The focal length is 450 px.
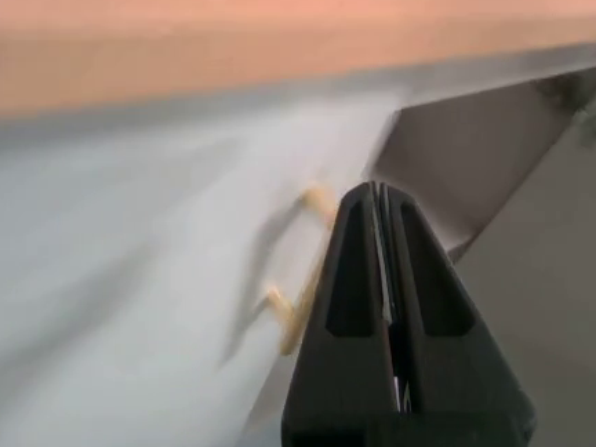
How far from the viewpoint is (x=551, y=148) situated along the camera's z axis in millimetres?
589

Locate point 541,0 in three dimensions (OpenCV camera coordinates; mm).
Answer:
(131, -120, 228)

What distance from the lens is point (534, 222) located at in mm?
638

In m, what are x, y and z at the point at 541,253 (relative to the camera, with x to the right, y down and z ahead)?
(0.368, 0.045, 0.644)

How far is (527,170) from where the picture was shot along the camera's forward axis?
62.2 cm

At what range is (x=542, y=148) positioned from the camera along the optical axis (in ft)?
1.955

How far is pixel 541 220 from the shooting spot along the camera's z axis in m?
0.629

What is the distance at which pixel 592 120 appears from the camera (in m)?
0.540

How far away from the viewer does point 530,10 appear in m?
0.212

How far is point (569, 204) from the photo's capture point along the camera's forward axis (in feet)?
1.946

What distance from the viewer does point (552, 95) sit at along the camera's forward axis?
1.837ft
